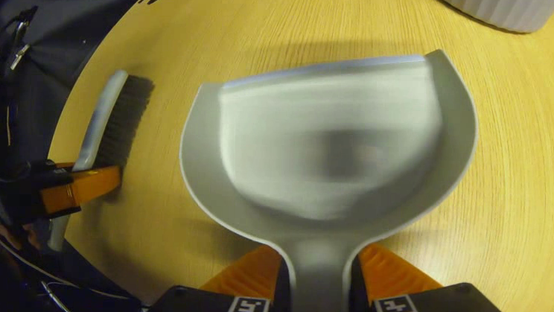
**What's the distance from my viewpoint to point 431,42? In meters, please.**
Approximately 0.177 meters

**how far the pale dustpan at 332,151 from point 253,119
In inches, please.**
Approximately 2.8 inches

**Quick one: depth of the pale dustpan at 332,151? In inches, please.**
Approximately 6.6 inches

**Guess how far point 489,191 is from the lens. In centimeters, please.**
Approximately 12.9 centimeters

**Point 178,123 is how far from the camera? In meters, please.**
Approximately 0.248 meters

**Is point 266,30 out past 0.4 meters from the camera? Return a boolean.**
False

